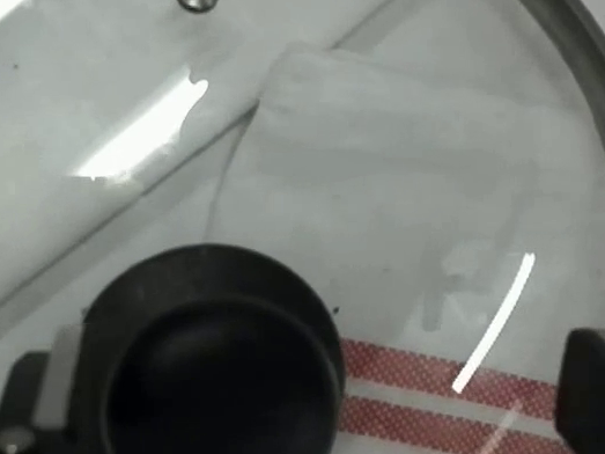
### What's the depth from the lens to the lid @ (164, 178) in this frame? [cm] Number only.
20.9

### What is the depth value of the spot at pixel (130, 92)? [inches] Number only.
8.0

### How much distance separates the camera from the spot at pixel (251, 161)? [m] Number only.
0.213

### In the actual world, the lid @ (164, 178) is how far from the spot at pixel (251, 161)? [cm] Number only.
2.2

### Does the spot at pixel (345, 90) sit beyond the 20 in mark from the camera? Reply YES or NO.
NO

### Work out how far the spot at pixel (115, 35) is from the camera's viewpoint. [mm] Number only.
202

